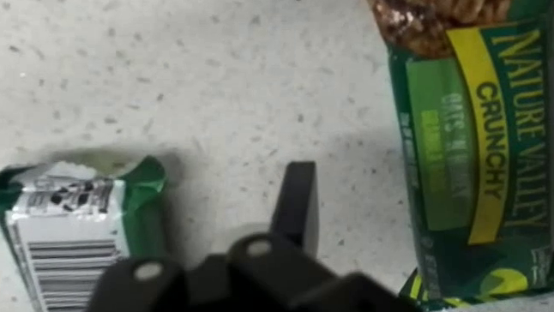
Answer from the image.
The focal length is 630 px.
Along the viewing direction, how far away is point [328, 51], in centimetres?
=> around 17.6 cm
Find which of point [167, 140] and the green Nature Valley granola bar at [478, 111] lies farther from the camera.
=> point [167, 140]
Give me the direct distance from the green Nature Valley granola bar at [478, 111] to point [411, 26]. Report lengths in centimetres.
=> around 2.9 cm
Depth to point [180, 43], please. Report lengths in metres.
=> around 0.181 m
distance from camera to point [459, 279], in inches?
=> around 7.2 in
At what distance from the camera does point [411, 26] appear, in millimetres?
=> around 148 mm
